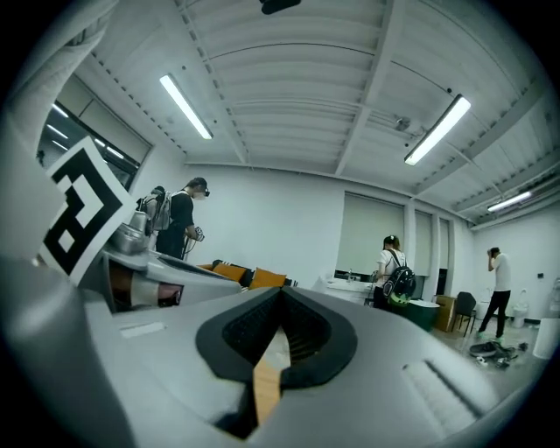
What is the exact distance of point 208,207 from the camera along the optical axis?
263.5 centimetres

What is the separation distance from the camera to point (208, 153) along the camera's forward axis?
277.8 cm

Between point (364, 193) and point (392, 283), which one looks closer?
point (392, 283)

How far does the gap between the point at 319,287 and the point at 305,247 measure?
27.92 inches

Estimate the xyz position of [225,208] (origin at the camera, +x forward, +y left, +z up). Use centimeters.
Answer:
(258.6, 115.9, 26.7)

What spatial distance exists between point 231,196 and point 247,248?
3.700 feet

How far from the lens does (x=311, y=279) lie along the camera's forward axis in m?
2.119

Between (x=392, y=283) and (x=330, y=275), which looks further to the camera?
(x=330, y=275)

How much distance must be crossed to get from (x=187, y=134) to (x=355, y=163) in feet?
11.163

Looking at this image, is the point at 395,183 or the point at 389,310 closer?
the point at 389,310

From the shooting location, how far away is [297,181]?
8.320ft

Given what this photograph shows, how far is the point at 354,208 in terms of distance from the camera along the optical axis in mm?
2357

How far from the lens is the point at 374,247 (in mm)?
2168

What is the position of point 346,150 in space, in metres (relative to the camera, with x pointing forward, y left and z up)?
(1.698, -0.963, 1.045)

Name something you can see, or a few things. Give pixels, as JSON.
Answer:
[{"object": "table", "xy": [264, 386]}]

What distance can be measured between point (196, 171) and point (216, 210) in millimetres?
1384

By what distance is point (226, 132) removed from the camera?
1814 mm

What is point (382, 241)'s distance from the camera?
2.166m
